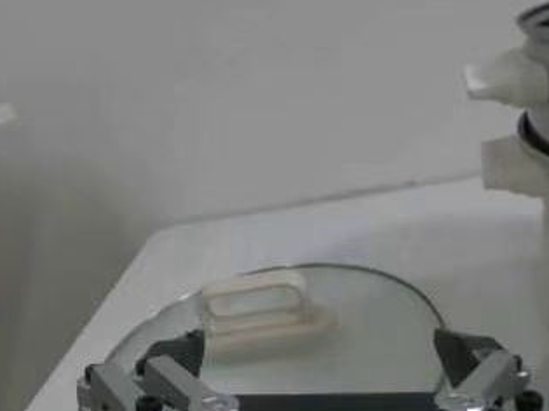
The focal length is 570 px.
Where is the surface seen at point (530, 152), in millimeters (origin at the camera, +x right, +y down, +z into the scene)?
(159, -33, 349)

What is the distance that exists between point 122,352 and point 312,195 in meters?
0.341

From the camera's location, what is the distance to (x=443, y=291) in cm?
49.5

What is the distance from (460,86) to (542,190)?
37.2cm

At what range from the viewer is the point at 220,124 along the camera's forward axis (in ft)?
2.417

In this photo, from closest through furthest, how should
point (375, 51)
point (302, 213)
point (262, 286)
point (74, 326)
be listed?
point (262, 286) → point (375, 51) → point (302, 213) → point (74, 326)

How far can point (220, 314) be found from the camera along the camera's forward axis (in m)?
0.449

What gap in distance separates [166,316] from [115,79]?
332 millimetres

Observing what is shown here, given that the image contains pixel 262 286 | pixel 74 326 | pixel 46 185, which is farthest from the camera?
pixel 74 326

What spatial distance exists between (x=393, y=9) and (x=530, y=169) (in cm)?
37.8

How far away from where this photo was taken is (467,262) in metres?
0.534

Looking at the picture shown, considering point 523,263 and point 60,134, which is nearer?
point 523,263

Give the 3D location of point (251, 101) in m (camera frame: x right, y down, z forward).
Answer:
(-0.028, -0.130, 0.721)

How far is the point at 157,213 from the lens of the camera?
790 mm

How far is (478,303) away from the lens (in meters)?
0.467

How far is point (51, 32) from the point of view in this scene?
71.6cm

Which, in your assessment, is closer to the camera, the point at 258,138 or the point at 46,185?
the point at 258,138

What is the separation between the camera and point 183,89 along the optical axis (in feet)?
2.377

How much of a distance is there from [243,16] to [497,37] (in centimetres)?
30.1

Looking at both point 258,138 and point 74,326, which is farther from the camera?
point 74,326

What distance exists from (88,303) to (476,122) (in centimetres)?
60.2

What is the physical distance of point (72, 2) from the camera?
701mm

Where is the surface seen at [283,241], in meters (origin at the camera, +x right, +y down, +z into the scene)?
(0.011, 0.041, 0.664)
